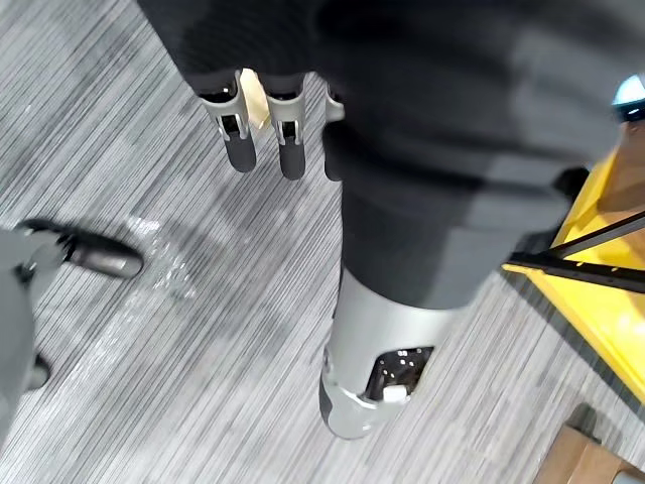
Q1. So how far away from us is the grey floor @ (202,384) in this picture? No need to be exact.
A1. Looking through the camera, the grey floor @ (202,384) is about 25 inches away.

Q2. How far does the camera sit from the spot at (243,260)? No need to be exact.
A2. As far as I can tell, the spot at (243,260) is 25 inches from the camera.

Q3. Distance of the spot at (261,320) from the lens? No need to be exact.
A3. The photo places the spot at (261,320) at a depth of 26 inches.

